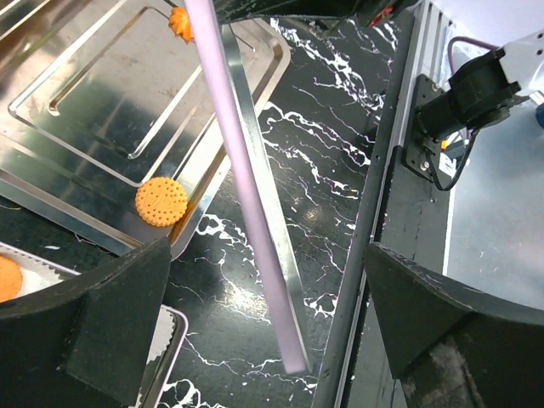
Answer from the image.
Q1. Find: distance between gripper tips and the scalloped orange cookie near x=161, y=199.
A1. approximately 20.1 cm

